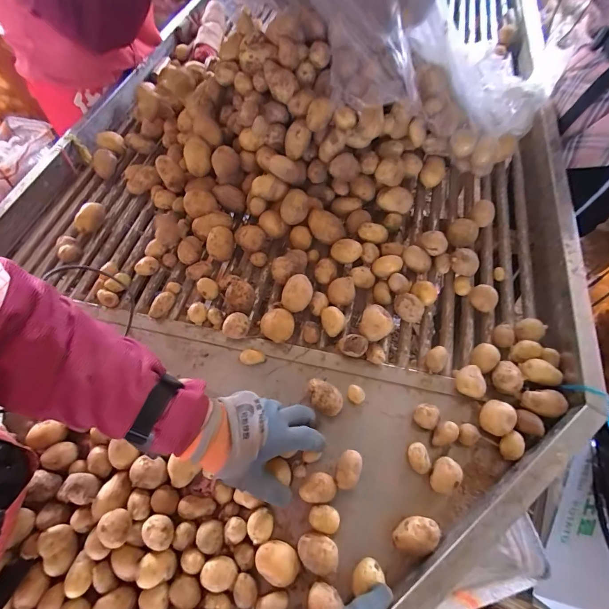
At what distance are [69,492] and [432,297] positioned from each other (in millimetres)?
544

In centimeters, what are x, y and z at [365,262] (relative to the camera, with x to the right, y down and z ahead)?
(10.2, -7.1, 56.3)

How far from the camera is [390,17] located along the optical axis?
564 mm

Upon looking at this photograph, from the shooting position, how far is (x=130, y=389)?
0.325 m

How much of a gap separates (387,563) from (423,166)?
0.647 meters

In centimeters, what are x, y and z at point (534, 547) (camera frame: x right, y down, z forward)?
(32.1, 34.0, 46.8)

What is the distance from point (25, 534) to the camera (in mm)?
392

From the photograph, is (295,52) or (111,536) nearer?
(111,536)

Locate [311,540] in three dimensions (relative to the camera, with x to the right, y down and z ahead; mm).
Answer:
(8, 264, 376)

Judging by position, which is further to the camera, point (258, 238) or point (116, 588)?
point (258, 238)

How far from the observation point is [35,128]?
1.157m

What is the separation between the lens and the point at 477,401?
0.462 meters

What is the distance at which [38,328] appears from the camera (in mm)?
291

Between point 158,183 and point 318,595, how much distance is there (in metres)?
0.715

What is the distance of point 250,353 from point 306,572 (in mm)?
274

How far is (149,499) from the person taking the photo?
0.410 metres

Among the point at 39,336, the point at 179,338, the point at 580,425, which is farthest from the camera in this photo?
the point at 179,338

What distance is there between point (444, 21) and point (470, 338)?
1.736 ft

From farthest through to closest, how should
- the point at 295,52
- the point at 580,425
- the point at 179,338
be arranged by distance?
the point at 295,52 > the point at 179,338 > the point at 580,425

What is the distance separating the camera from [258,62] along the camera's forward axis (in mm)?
596

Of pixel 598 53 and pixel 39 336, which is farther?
pixel 598 53

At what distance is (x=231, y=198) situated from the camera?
622 mm

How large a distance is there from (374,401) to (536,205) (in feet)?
1.543
